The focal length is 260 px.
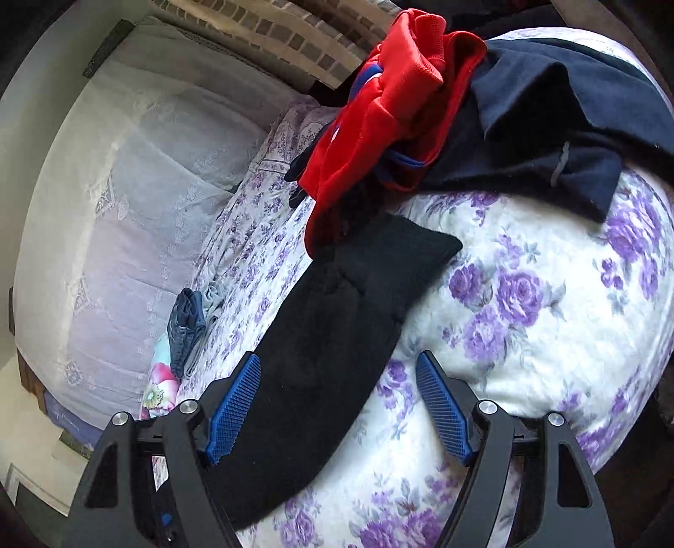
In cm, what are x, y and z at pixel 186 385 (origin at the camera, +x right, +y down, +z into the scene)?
(-44.5, 28.5, 63.0)

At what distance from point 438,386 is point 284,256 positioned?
1.085 ft

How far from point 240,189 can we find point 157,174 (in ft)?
1.08

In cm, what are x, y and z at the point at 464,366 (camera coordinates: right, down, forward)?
(4.8, 2.9, 8.7)

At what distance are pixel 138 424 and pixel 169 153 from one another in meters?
0.95

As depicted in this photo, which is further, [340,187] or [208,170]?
[208,170]

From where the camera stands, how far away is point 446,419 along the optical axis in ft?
0.24

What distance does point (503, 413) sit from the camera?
62 millimetres

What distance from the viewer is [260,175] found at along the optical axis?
72.5 cm

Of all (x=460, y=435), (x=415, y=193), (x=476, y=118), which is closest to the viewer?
(x=460, y=435)

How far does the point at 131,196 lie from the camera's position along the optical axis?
679 millimetres

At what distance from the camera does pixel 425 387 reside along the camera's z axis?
0.09 metres

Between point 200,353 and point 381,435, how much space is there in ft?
2.27

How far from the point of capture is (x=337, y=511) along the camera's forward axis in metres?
0.09

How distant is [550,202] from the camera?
7.6 centimetres

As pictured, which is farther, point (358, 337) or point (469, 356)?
point (358, 337)

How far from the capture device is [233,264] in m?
0.75
